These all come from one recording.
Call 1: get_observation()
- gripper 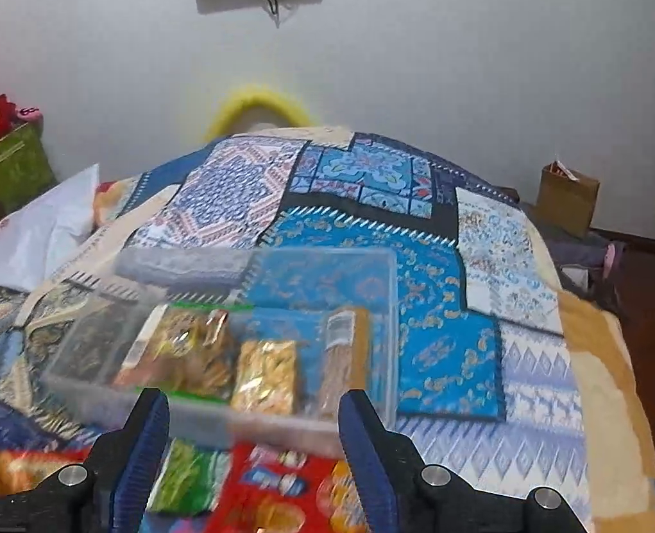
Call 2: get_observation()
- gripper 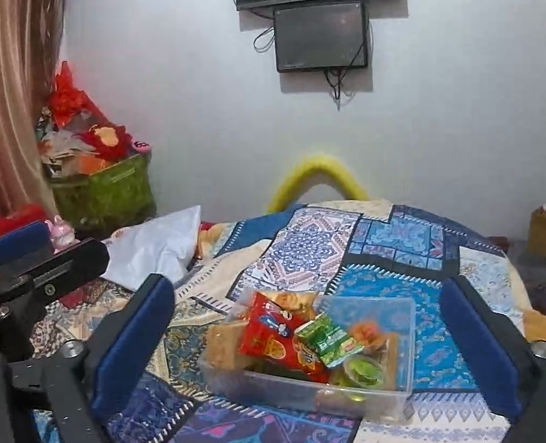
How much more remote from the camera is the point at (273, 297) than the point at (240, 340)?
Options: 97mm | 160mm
97mm
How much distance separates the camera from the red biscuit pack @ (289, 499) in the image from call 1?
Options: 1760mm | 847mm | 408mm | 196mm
196mm
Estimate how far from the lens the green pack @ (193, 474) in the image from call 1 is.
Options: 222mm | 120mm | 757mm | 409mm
222mm
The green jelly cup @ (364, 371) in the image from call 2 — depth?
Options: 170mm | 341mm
341mm
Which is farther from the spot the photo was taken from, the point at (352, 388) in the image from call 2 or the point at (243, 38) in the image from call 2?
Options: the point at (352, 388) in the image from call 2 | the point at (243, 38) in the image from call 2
the point at (243, 38) in the image from call 2
